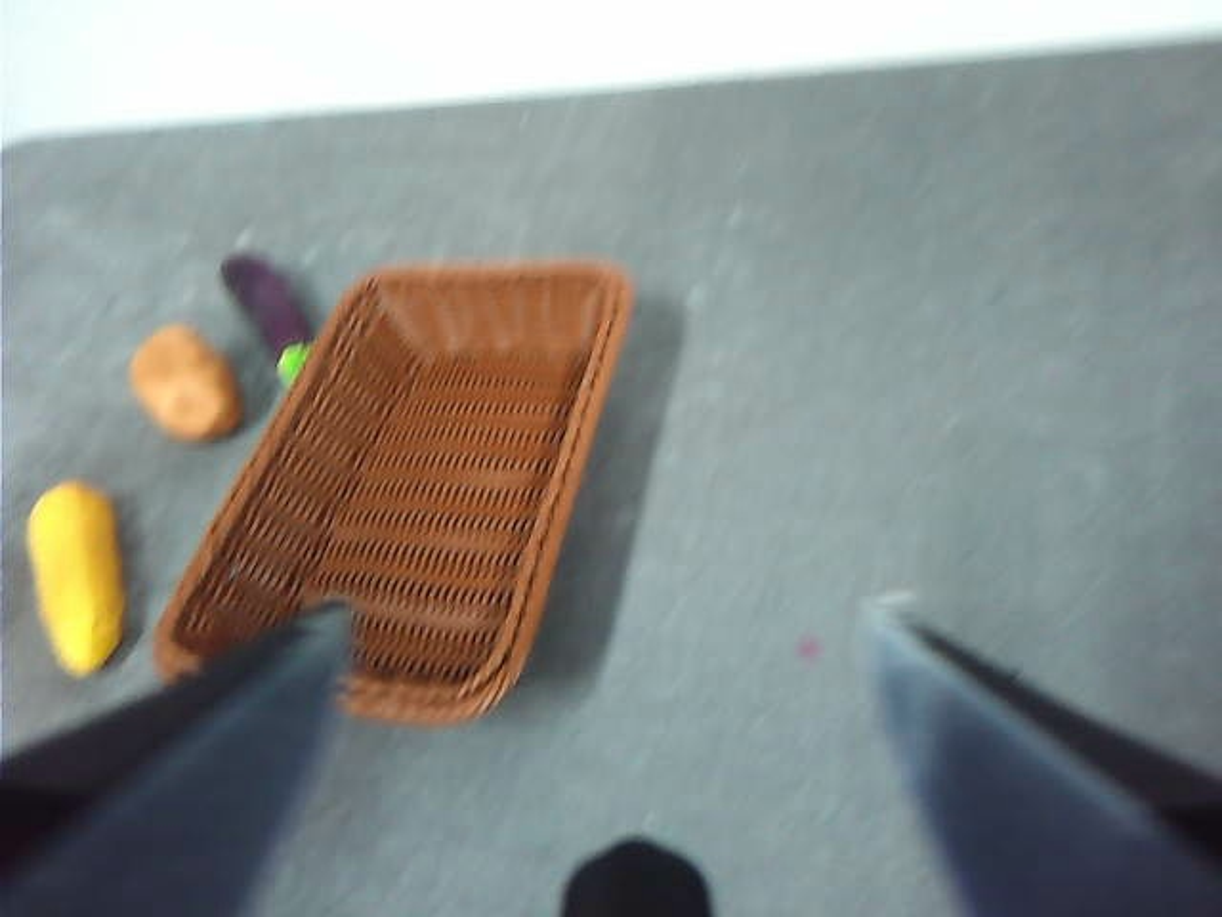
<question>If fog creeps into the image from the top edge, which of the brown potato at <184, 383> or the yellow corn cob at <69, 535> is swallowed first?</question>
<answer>The brown potato</answer>
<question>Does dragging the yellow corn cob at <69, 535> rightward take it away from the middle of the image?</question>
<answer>No</answer>
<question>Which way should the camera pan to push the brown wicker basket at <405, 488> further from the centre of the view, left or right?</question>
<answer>Right</answer>
